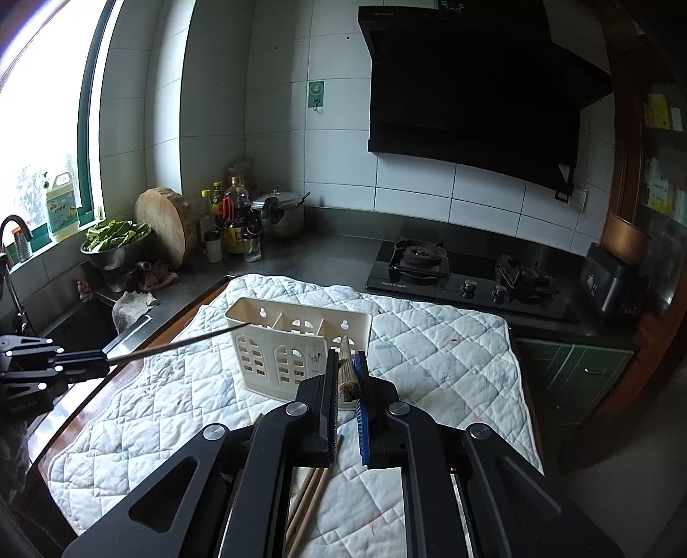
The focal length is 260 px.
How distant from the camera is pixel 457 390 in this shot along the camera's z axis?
0.409 m

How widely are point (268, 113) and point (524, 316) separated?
1332 mm

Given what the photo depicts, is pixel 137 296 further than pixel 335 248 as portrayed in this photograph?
No

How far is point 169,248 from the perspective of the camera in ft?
2.481

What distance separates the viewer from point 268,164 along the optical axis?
1.133 m

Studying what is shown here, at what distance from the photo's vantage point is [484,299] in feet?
2.420

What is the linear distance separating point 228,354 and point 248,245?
0.511m

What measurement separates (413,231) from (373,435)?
111.3 centimetres

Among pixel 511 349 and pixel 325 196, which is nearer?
pixel 511 349

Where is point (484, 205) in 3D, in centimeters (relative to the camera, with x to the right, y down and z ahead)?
(60.7, -37.1, 97.3)

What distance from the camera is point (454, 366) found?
18.09 inches

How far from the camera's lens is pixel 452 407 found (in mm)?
377

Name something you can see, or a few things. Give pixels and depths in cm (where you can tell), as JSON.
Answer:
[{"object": "black gas hob", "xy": [468, 275]}, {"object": "white quilted cloth", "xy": [430, 348], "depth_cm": 50.6}, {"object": "counter", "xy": [326, 258], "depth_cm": 94.5}, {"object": "round wooden chopping block", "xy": [165, 221], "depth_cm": 70.7}]

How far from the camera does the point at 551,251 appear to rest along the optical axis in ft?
3.065

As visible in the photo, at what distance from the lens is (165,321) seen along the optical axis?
568 mm

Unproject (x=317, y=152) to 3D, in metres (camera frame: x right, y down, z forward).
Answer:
(-0.110, -0.622, 1.057)

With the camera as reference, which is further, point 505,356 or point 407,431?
point 505,356

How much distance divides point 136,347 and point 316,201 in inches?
37.85
